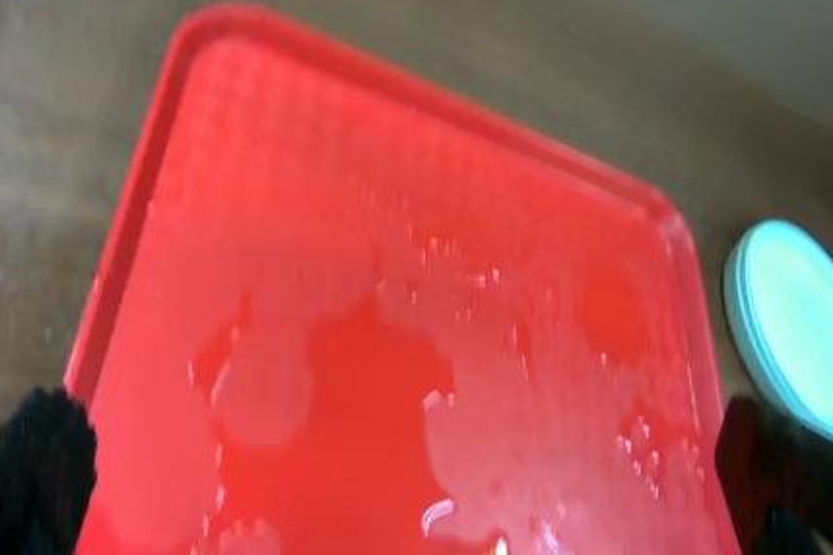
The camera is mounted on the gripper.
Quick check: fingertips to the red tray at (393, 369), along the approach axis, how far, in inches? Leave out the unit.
7.3
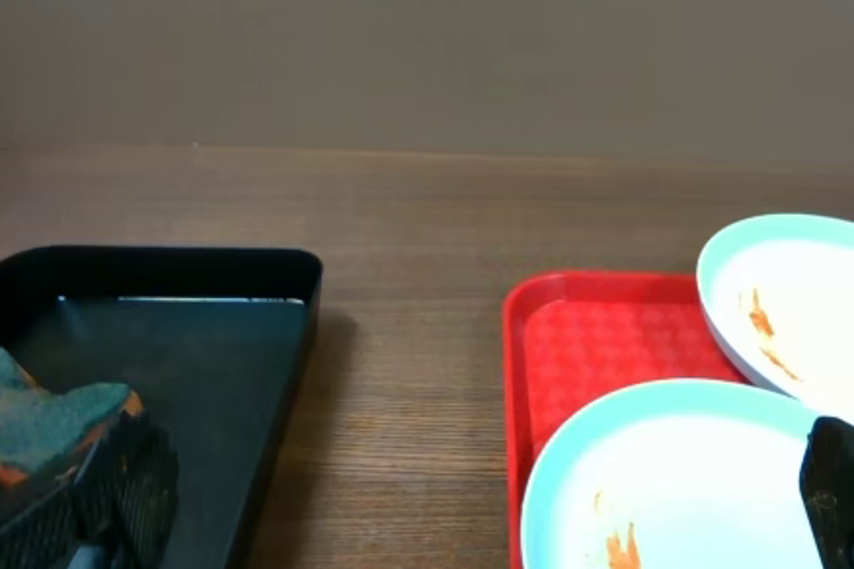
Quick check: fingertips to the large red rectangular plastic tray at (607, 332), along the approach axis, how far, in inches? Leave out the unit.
9.8
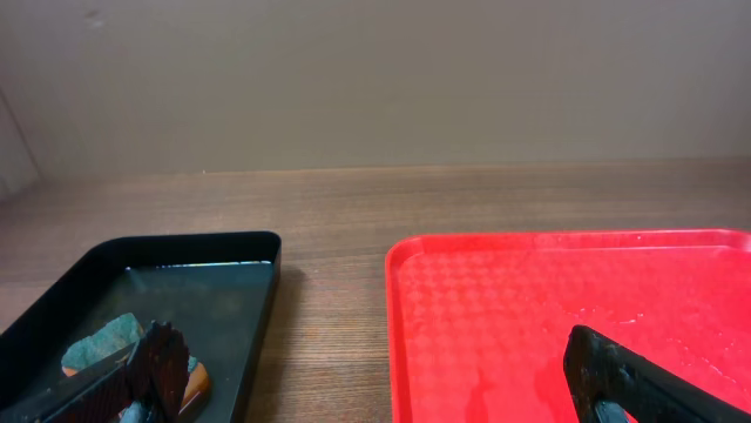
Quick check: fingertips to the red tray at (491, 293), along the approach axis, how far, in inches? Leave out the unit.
8.4
